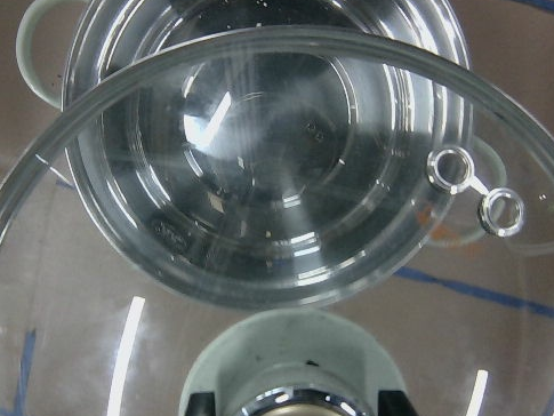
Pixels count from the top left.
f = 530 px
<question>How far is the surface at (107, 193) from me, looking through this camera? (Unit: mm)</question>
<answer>325</answer>
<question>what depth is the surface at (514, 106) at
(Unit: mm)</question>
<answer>195</answer>
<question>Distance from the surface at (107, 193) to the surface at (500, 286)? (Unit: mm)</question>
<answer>346</answer>
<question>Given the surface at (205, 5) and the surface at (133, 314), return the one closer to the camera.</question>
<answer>surface at (205, 5)</answer>
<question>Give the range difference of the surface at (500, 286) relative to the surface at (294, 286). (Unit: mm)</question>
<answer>120</answer>
